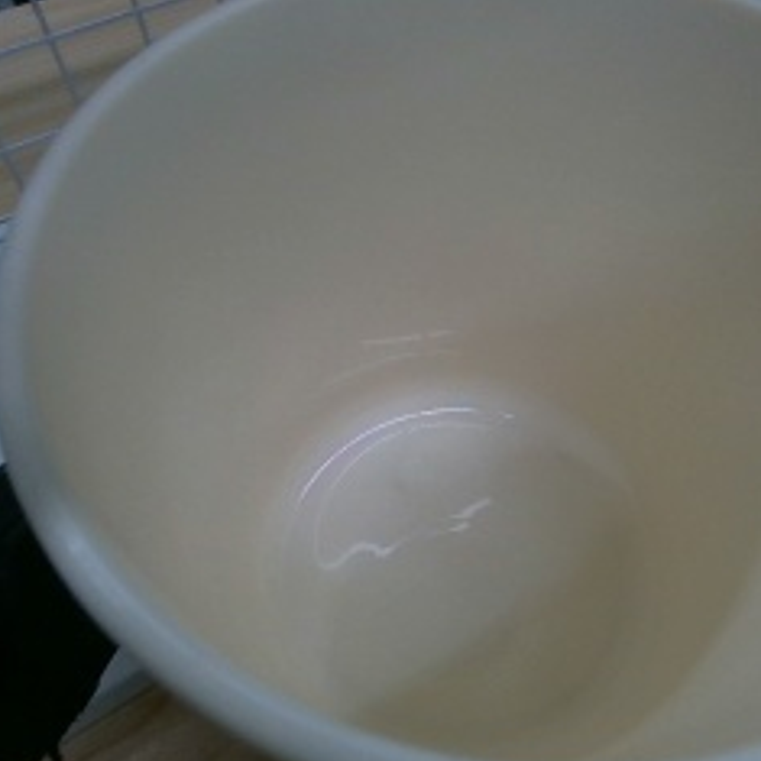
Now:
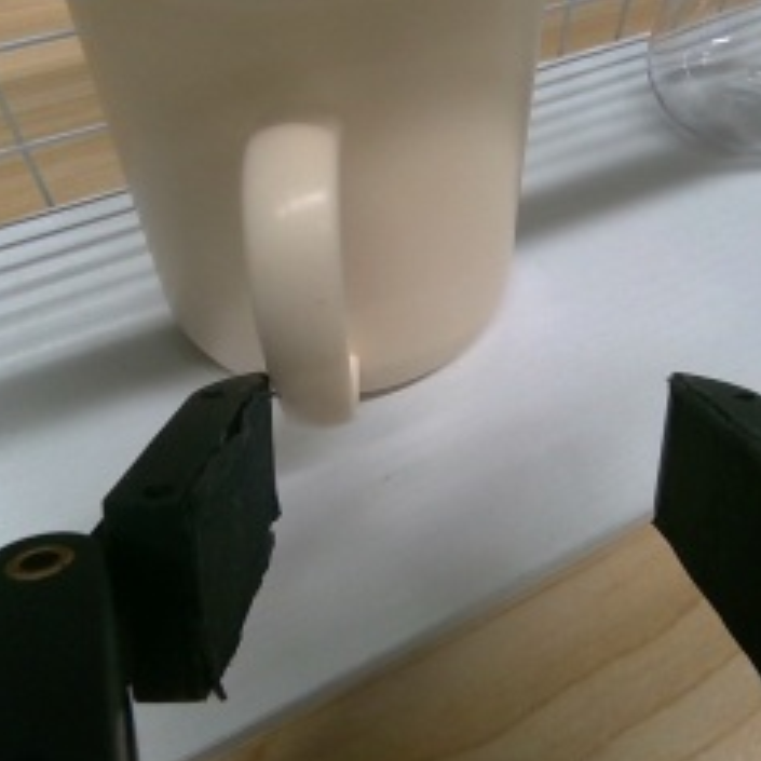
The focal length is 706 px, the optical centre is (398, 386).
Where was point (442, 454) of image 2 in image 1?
hidden
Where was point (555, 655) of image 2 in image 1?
hidden
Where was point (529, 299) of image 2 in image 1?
hidden
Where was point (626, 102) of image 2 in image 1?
hidden
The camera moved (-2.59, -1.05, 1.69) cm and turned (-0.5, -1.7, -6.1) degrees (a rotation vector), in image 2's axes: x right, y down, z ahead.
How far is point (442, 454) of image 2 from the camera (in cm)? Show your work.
Match in image 1: hidden, so can't triangulate
Estimated depth ≈ 15.3 cm
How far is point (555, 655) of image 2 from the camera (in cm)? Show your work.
Match in image 1: hidden, so can't triangulate
Estimated depth ≈ 14.4 cm
